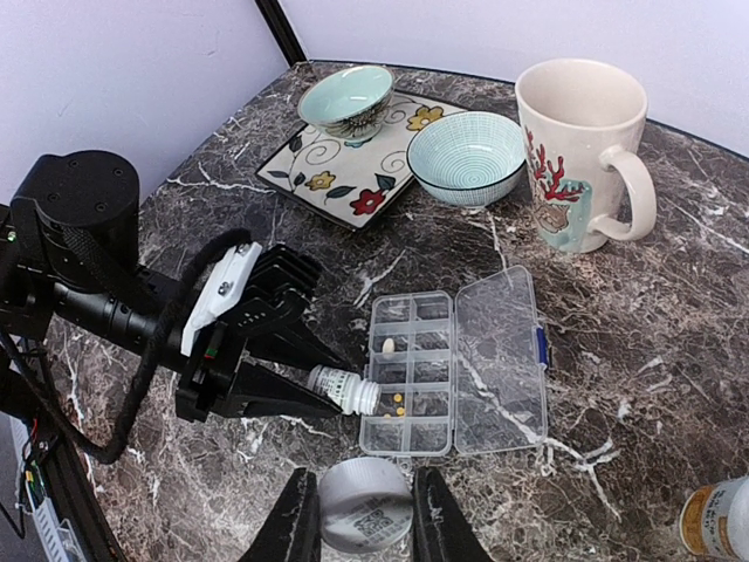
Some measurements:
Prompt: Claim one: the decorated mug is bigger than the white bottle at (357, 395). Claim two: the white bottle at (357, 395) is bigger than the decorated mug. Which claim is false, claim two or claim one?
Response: claim two

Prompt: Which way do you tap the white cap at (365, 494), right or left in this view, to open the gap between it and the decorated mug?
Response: left

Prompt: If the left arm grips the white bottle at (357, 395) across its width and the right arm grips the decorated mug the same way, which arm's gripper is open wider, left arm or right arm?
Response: right arm

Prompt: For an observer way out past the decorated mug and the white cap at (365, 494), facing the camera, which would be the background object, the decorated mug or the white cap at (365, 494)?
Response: the white cap

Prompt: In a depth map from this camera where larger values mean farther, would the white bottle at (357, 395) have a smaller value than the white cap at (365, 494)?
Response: no

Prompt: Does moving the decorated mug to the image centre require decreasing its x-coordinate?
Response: yes

